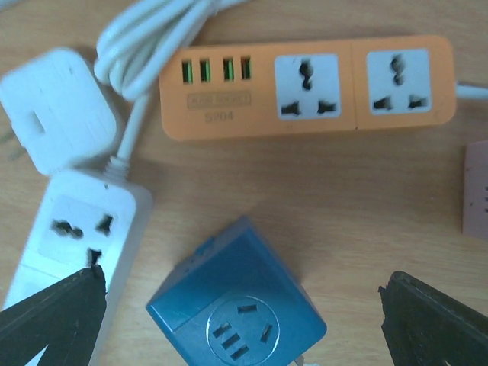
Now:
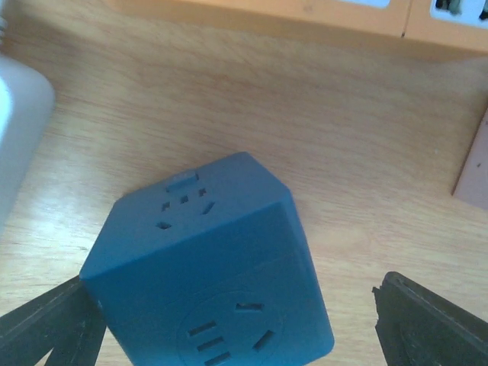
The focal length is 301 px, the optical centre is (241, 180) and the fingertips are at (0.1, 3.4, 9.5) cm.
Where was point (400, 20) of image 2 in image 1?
[351, 121]
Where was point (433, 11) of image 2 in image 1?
[373, 111]
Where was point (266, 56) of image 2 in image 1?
[277, 154]
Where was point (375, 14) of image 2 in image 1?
[334, 121]
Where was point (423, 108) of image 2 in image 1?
[408, 168]
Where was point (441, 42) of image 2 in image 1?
[386, 126]
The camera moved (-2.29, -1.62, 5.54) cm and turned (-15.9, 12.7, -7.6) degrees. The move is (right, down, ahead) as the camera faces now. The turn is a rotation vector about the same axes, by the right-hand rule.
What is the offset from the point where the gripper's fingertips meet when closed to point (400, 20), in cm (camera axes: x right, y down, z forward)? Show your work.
Same point in image 1: (351, 121)
Lens distortion: small
Without the rotation = (351, 121) rotated by (15.9, -12.7, 7.6) degrees = (299, 45)
Disparity in x = 299 - 400 = -101 px
Pixels from centre = 299 - 241 = 58 px
Depth = (focal length * move right - pixels from centre * move ahead) / disparity = (301 * (-2.29) - 58 * 5.54) / (-101) = (-689.29 - 321.32) / (-101) = -1010.61 / (-101) = 10.0 cm
Right of the camera = (x - centre x) * depth / focal length = (400 - 241) * 10.0 / 301 = 5.3 cm
Down from the camera = (y - centre y) * depth / focal length = (20 - 180) * 10.0 / 301 = -5.3 cm
Offset = (right, down, depth) - fingertips = (5.3, -5.3, 10.0) - (0.1, 3.4, 9.5) = (5.2, -8.7, 0.5) cm
Between the fingers? no
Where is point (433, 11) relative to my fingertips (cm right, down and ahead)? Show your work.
Same point in image 1: (373, 111)
Lens distortion: small
Without the rotation = (373, 111) rotated by (15.9, -12.7, 7.6) degrees = (321, 39)
Disparity in x = 321 - 433 = -112 px
Pixels from centre = 321 - 241 = 80 px
Depth = (focal length * move right - pixels from centre * move ahead) / disparity = (301 * (-2.29) - 80 * 5.54) / (-112) = (-689.29 - 443.2) / (-112) = -1132.49 / (-112) = 10.1 cm
Right of the camera = (x - centre x) * depth / focal length = (433 - 241) * 10.1 / 301 = 6.4 cm
Down from the camera = (y - centre y) * depth / focal length = (11 - 180) * 10.1 / 301 = -5.7 cm
Offset = (right, down, depth) - fingertips = (6.4, -5.7, 10.1) - (0.1, 3.4, 9.5) = (6.3, -9.1, 0.6) cm
Between the fingers? no
